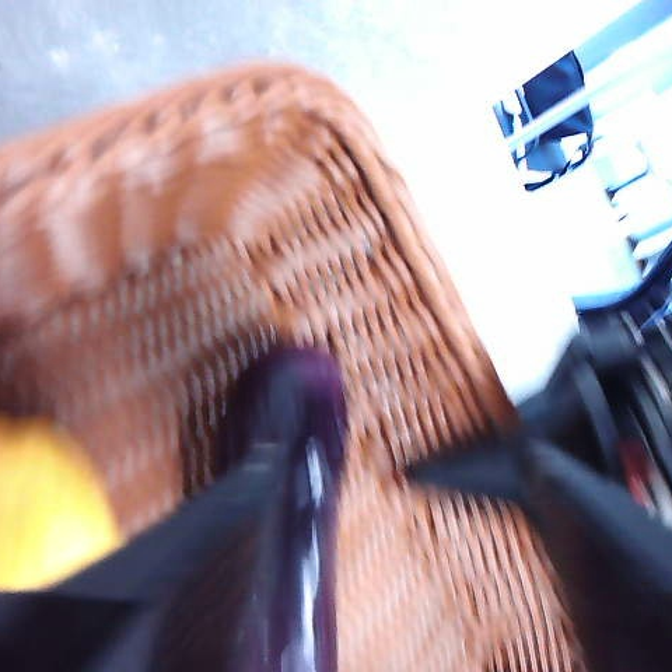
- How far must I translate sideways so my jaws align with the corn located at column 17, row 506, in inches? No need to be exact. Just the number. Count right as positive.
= -4
